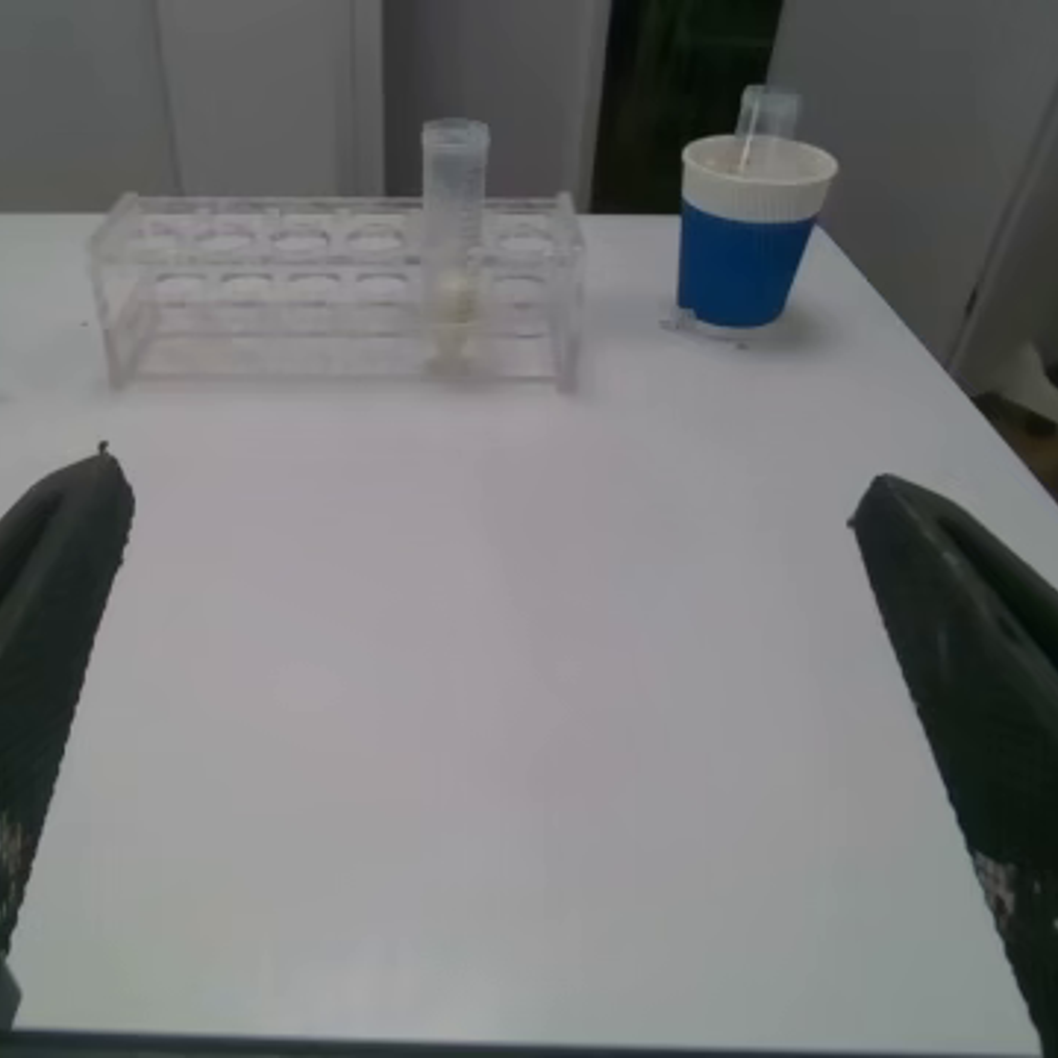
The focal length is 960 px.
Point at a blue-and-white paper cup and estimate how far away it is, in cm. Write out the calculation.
Location: (750, 207)
Opposite edges: (753, 323), (760, 138)
Apparent size = √((760 − 753)² + (323 − 138)²) = 185 px
Actual size ≈ 9.5 cm
Distance = focal length × actual size / apparent size = 960 × 9.5 / 185 = 49.3 cm
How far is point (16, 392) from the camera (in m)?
0.48
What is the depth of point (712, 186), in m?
0.48
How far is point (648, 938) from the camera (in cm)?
25.8
